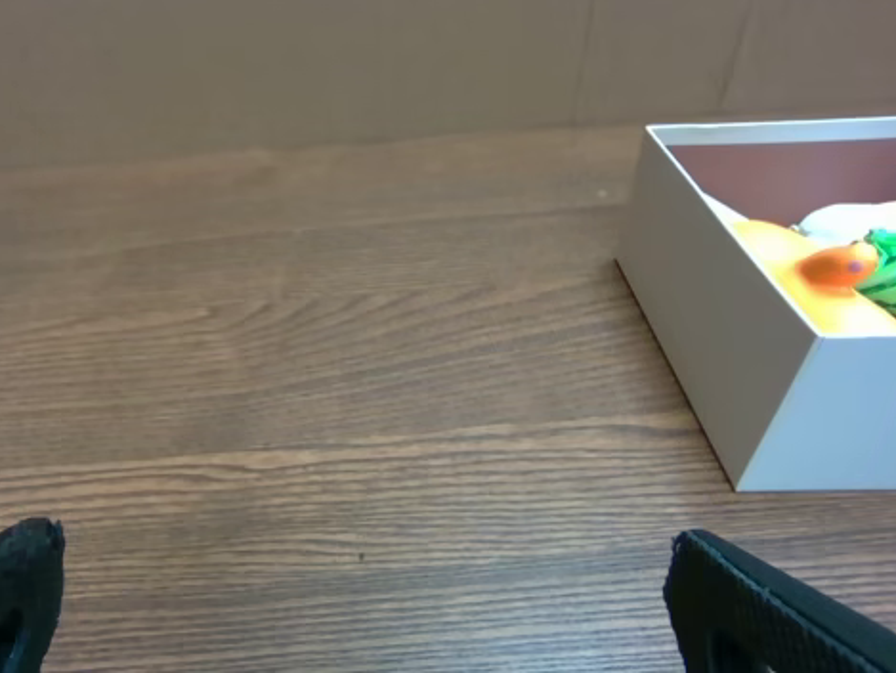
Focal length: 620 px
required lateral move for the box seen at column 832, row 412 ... right
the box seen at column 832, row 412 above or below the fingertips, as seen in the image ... above
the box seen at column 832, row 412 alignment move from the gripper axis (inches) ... 7.2 right; 2.5 down
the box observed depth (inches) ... 9.5
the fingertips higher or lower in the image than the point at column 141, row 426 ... lower
